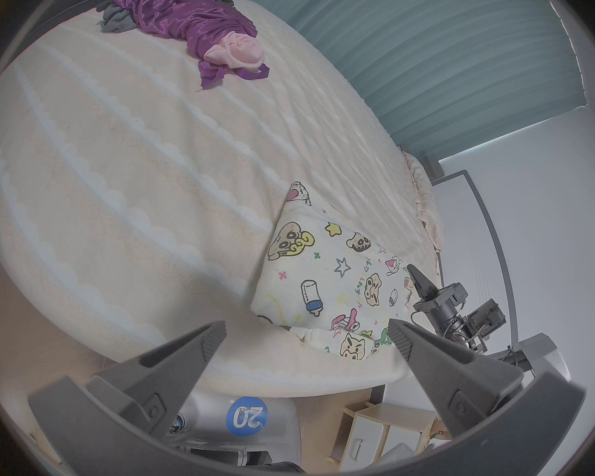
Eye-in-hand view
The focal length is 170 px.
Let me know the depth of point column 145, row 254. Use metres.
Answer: About 0.120 m
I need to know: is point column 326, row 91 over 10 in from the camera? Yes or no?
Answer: Yes
